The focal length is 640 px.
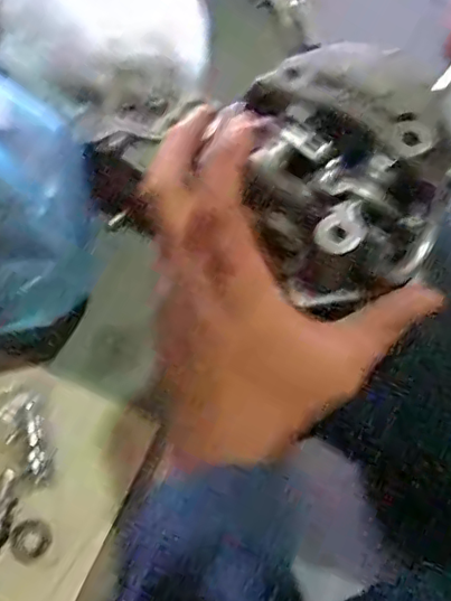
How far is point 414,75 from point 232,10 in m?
0.644

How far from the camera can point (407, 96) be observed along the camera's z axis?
285mm

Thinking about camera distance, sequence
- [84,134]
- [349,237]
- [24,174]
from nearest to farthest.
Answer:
1. [349,237]
2. [24,174]
3. [84,134]

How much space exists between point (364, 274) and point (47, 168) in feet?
1.339

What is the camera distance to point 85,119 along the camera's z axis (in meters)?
0.791

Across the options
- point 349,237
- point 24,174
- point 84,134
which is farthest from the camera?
point 84,134

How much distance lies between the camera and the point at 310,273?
1.004 feet

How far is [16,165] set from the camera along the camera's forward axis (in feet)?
1.937

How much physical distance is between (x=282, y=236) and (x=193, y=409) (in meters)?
0.089

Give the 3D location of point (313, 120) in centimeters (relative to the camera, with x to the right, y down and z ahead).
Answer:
(4.3, -8.8, 30.2)

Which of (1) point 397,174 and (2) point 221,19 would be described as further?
(2) point 221,19

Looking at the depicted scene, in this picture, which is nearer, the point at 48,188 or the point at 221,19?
the point at 48,188

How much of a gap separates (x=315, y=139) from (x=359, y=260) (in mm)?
63

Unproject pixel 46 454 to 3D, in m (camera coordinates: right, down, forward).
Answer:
(-0.184, 0.156, 0.703)

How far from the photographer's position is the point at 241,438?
12.02 inches

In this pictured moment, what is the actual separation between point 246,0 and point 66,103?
294 mm

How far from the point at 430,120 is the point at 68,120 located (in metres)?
0.592

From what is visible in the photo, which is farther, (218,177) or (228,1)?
(228,1)

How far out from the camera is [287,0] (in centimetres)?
86.0

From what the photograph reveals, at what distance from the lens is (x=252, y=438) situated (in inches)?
12.02

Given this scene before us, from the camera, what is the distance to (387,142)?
289 millimetres

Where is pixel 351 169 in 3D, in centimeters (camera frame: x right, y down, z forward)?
(6.0, -6.3, 29.9)

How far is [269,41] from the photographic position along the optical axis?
2.880 feet
